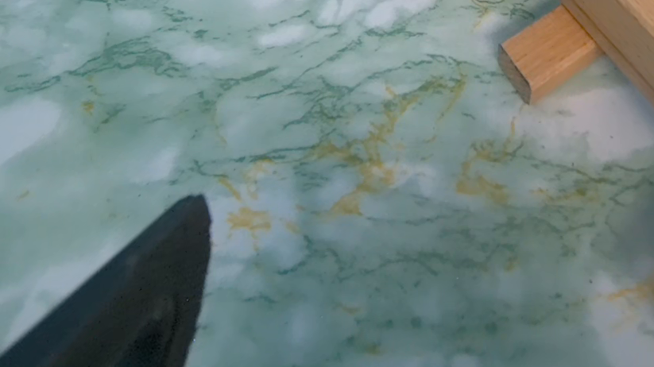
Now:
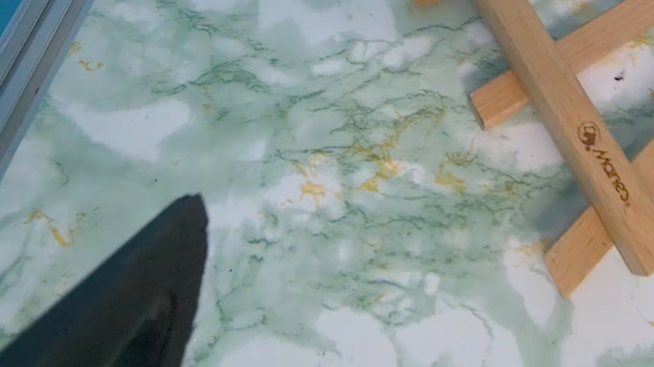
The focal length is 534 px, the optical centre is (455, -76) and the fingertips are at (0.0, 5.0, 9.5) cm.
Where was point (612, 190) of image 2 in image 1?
out of view
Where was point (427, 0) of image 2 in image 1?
out of view
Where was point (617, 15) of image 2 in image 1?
out of view
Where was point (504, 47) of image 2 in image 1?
out of view
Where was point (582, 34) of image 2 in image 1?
out of view
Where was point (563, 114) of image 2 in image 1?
out of view
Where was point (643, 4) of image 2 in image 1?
out of view
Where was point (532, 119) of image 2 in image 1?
[606, 80]
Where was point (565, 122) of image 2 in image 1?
out of view
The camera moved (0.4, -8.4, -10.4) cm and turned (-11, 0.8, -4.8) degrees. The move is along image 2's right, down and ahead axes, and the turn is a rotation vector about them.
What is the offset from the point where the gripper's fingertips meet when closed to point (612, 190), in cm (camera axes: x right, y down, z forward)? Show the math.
Match in image 1: out of view, so can't triangulate
Estimated depth ~ 24.5 cm
Right of the camera ~ 7.2 cm
Down from the camera ~ 11.4 cm
Offset = (right, down, depth) - fingertips = (7.2, 11.4, 24.5) - (0.0, 5.0, 9.5) = (7.2, 6.4, 15.0) cm
Would closing now pinch that exact spot? no
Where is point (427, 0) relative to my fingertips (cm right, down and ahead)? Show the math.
Match in image 1: out of view, so can't triangulate
Estimated depth ~ 32.2 cm
Right of the camera ~ -1.7 cm
Down from the camera ~ 4.3 cm
Offset = (right, down, depth) - fingertips = (-1.7, 4.3, 32.2) - (0.0, 5.0, 9.5) = (-1.7, -0.7, 22.7) cm
Would closing now pinch that exact spot? no
